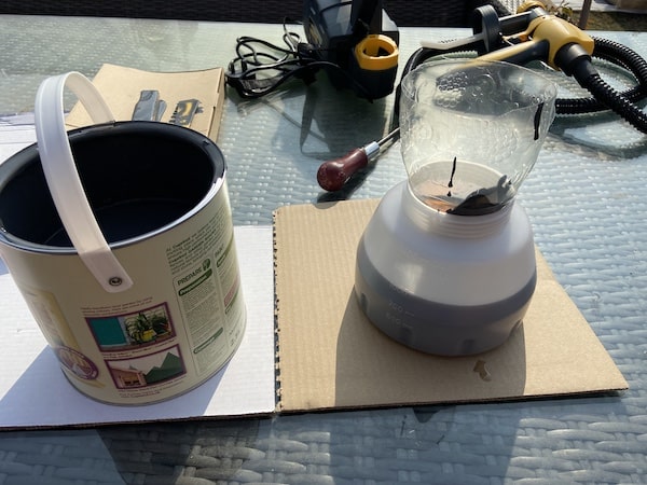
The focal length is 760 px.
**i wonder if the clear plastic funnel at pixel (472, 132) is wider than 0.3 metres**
No

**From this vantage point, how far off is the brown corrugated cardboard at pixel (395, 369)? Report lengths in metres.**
Looks like 0.582 metres.

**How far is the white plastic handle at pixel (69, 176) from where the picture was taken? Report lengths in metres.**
Its depth is about 0.442 metres.

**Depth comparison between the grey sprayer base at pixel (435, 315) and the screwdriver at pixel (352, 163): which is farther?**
I think the screwdriver.

